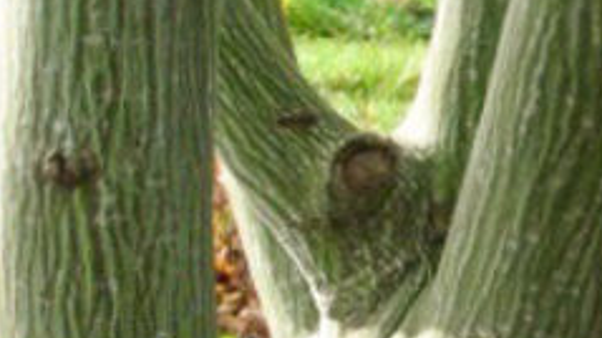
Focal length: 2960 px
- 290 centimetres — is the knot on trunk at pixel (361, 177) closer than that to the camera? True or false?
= True.
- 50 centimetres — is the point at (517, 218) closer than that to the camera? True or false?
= False.
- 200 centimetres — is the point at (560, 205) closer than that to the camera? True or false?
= True.
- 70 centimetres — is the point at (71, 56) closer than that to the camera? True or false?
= False.
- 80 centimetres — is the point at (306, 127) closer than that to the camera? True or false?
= False.
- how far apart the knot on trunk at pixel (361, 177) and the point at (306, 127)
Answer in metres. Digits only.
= 0.034
